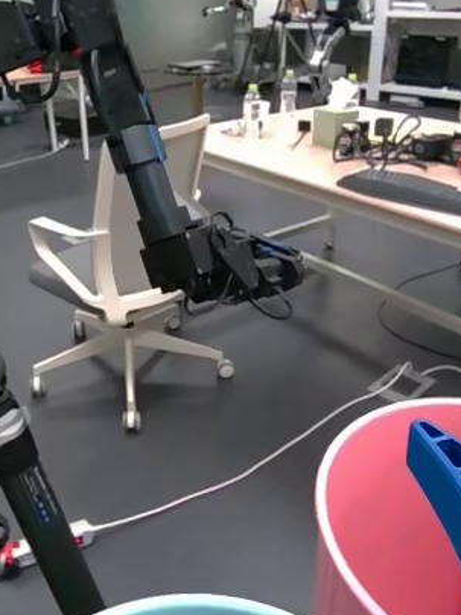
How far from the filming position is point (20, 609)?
4.465 ft

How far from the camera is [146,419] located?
1.963 meters

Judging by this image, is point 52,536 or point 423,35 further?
point 423,35

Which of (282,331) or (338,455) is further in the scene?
(282,331)

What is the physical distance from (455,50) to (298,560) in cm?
638.6

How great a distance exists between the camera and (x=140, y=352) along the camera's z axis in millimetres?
2321

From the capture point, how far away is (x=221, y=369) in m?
2.134

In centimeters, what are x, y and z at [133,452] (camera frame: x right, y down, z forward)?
(-29.8, 44.1, 182.5)

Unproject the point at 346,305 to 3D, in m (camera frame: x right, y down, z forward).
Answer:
(0.498, -0.012, 2.651)

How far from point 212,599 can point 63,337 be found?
7.422ft

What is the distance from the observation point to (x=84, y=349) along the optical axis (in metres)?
2.081

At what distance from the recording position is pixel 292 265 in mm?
610

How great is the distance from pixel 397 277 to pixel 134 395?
1.580m

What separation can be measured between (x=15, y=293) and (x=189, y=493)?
1.518m

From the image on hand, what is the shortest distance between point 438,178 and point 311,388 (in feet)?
2.654

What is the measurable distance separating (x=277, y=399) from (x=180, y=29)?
6.625 metres

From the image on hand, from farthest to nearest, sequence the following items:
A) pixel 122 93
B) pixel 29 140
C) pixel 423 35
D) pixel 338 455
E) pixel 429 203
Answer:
1. pixel 423 35
2. pixel 29 140
3. pixel 429 203
4. pixel 122 93
5. pixel 338 455

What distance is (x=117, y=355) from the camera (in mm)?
2309

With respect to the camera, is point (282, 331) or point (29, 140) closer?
point (282, 331)

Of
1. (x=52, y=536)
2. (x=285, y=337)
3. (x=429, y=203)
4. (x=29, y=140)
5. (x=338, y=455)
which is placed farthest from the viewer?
(x=29, y=140)

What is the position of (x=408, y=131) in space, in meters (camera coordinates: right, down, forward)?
(0.641, -0.637, 2.180)

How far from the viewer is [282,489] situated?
1.693 meters

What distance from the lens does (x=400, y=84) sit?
693.1cm
